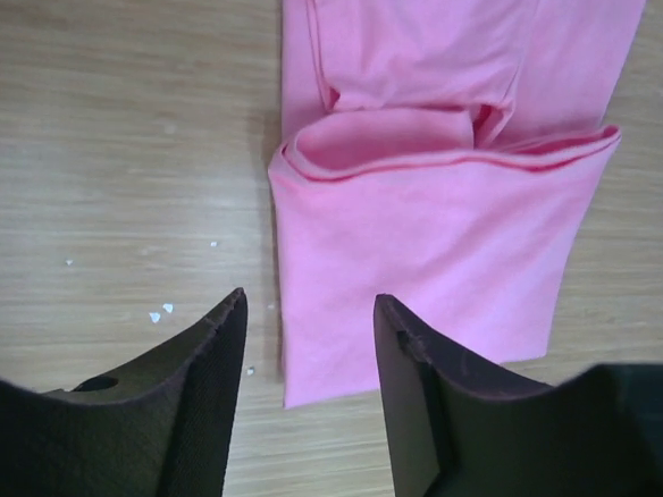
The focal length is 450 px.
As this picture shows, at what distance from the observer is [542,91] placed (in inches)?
10.86

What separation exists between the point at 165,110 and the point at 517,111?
0.21 metres

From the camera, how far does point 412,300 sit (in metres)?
0.31

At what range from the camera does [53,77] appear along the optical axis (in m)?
0.21

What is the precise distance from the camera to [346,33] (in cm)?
23.3

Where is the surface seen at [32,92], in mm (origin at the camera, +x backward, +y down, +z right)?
(-213, -76, -147)

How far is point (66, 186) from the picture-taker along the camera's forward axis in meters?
0.23

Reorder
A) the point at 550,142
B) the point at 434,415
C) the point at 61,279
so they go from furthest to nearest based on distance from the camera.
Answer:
the point at 550,142
the point at 61,279
the point at 434,415

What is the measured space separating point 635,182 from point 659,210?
4.3cm

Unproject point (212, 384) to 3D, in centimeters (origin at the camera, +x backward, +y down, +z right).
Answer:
(-9.5, 2.9, -2.5)

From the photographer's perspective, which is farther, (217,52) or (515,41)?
(515,41)

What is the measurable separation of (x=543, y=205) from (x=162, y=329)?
0.26m

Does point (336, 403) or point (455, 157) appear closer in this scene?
point (455, 157)

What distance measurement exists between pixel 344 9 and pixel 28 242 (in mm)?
211

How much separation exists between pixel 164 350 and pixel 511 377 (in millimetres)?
67

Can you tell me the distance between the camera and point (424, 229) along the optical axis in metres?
0.30

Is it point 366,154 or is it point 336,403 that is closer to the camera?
point 366,154

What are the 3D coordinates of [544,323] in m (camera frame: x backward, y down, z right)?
(-0.363, 0.061, 0.173)

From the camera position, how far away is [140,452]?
0.184ft

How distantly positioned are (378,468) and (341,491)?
0.04 metres

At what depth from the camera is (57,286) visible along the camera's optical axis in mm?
254

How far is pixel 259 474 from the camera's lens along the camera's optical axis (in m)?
0.36

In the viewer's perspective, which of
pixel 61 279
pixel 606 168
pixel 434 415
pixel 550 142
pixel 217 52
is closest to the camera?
pixel 434 415
